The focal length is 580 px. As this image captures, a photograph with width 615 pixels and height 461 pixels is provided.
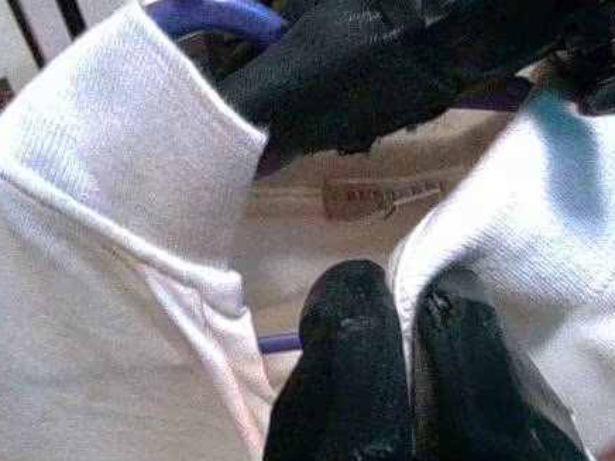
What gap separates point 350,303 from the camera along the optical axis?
7.7 cm

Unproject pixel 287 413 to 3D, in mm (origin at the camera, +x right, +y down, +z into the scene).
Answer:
(-2, 22, 67)

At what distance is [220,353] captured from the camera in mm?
136

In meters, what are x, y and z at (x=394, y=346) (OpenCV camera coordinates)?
(0.011, 0.015, 0.072)

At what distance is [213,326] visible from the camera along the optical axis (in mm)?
136

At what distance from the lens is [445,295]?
0.078m

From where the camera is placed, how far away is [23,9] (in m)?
1.064

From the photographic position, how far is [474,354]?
2.66 inches

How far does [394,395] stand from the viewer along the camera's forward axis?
0.215ft

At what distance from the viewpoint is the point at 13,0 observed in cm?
106.0

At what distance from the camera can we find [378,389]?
6.5 centimetres

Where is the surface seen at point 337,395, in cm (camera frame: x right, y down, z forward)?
(0.3, 1.9, 6.5)
